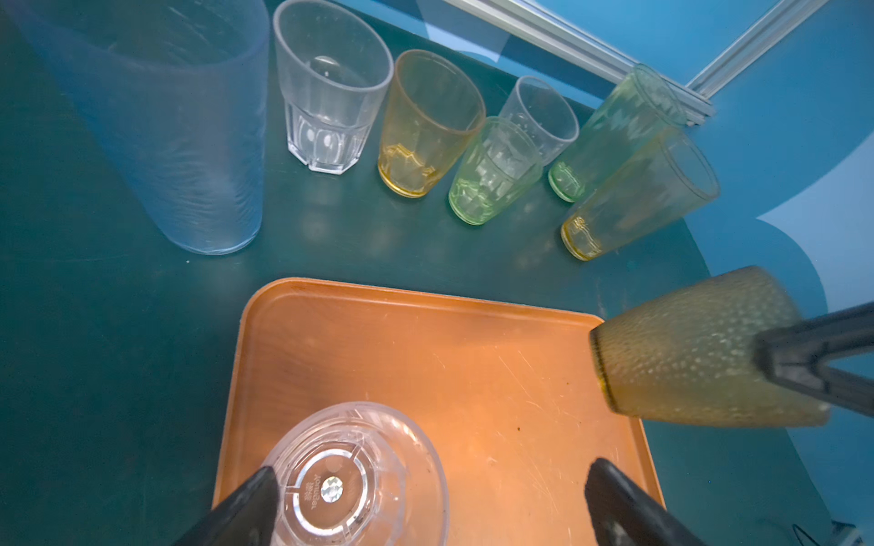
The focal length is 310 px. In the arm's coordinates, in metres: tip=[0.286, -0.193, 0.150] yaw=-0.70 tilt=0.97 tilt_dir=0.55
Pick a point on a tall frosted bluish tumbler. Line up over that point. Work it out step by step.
Tall frosted bluish tumbler: pixel (159, 69)
Spot straight below the gripper: (344, 465)
Error right in the image: about -0.101 m
Error up in the image: about 0.118 m
Image right, in the arm's axes = (cos(yaw), sin(yaw)) = (cos(-0.70), sin(-0.70)) = (0.765, -0.644)
Image up, in the arm's axes = (-sin(yaw), cos(yaw)) = (0.644, 0.765)
Move = error right * image right + error up * image up = -0.101 * (0.765, -0.644) + 0.118 * (0.644, 0.765) = (-0.001, 0.155) m
New position = tip + move = (0.286, -0.193) + (-0.001, 0.155) = (0.285, -0.038) m
Length of the move = sqrt((-0.001)^2 + 0.155^2) = 0.155 m
Lined up already (within 0.02 m)? 0.155 >= 0.02, so no
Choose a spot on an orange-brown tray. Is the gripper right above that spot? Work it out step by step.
Orange-brown tray: pixel (484, 368)
Spot straight below the gripper: (344, 465)
Error right in the image: about 0.117 m
Error up in the image: about 0.069 m
Image right, in the arm's axes = (cos(yaw), sin(yaw)) = (cos(-0.70), sin(-0.70)) = (0.765, -0.644)
Image up, in the arm's axes = (-sin(yaw), cos(yaw)) = (0.644, 0.765)
Move = error right * image right + error up * image up = 0.117 * (0.765, -0.644) + 0.069 * (0.644, 0.765) = (0.134, -0.023) m
New position = tip + move = (0.286, -0.193) + (0.134, -0.023) = (0.420, -0.216) m
Length of the move = sqrt(0.134^2 + (-0.023)^2) = 0.136 m
Lined up (within 0.02 m)? 0.136 >= 0.02, so no
